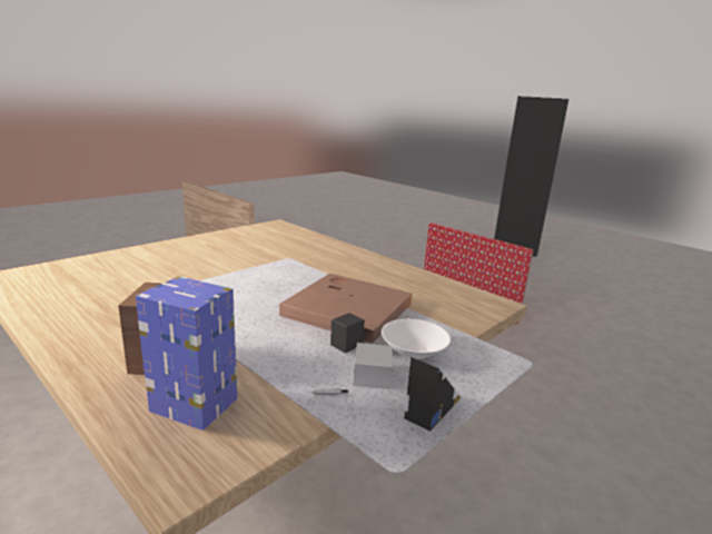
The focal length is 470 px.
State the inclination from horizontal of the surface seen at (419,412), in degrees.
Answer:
about 90°
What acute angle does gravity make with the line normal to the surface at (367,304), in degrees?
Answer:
about 0°
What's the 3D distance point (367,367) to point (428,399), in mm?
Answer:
about 116 mm
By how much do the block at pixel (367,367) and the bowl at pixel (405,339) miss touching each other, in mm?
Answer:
about 10 mm
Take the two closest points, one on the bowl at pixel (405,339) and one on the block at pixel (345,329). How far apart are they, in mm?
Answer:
about 30 mm
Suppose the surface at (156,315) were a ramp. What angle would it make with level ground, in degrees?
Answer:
about 90°
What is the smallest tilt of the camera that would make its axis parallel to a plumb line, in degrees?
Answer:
about 70°
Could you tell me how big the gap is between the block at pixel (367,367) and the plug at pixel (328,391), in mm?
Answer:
about 19 mm
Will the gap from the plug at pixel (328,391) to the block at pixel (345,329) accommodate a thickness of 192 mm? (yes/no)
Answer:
no
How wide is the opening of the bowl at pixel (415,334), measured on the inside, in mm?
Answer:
about 111 mm
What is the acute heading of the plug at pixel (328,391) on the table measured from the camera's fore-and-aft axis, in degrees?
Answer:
about 82°
